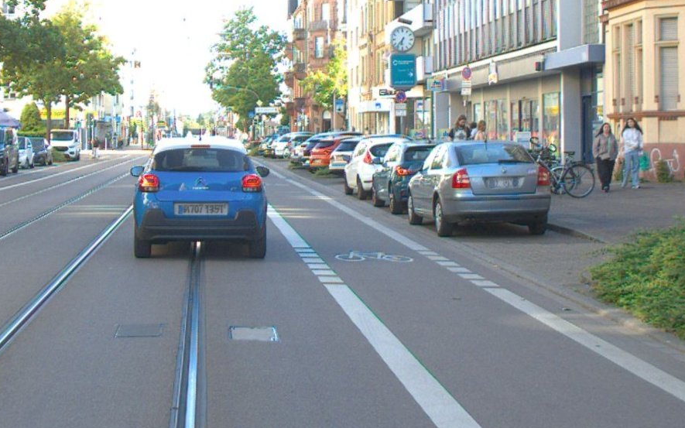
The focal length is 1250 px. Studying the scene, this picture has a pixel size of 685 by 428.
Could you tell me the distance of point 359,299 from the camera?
12214 mm

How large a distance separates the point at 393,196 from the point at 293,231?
5.84 meters

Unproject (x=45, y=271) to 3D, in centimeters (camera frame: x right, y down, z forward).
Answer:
(-342, 63, 1424)

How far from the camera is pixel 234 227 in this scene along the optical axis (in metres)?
15.1

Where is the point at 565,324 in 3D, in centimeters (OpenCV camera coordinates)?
(191, 90, 1105)

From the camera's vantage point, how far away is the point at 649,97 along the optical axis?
32.8 meters

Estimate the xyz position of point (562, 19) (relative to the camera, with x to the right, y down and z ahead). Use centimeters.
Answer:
(773, -655, 4453)

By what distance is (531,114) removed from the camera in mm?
51486

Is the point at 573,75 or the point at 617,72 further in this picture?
the point at 573,75

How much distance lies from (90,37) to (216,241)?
62853 millimetres

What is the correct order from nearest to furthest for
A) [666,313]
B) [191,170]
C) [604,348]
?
[604,348] → [666,313] → [191,170]

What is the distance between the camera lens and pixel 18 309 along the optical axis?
437 inches

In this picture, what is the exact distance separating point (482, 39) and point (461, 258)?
4151 centimetres

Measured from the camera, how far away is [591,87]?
4327 centimetres

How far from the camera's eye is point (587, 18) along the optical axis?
44480mm

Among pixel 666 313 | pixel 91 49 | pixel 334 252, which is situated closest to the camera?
pixel 666 313

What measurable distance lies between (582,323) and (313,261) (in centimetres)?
524

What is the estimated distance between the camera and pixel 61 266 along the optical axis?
48.5ft

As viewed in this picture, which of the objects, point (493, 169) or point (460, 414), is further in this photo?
point (493, 169)

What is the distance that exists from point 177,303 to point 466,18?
163ft

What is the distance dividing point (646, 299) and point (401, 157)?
13609 mm

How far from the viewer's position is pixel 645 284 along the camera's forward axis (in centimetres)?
1176
